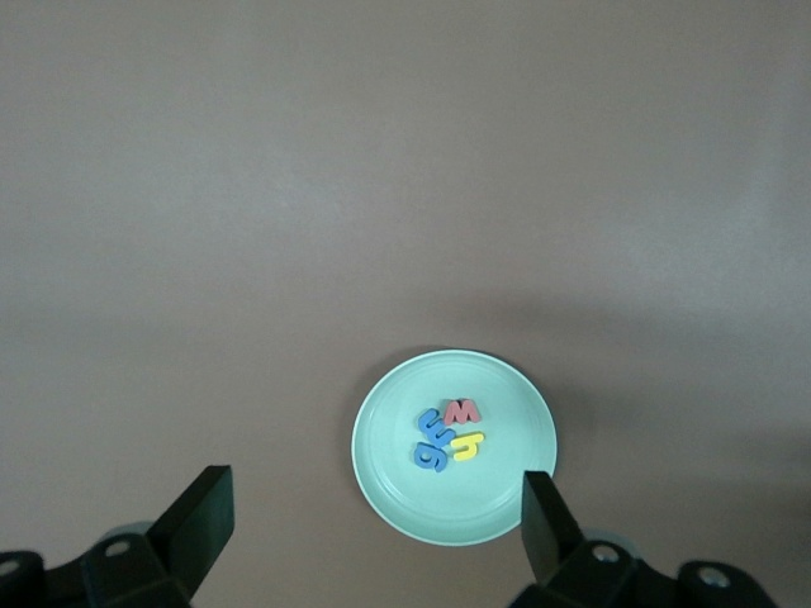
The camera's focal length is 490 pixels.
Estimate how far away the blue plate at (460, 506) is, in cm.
49.5
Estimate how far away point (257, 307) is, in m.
0.49
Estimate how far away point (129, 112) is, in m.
0.47
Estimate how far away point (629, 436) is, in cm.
49.9
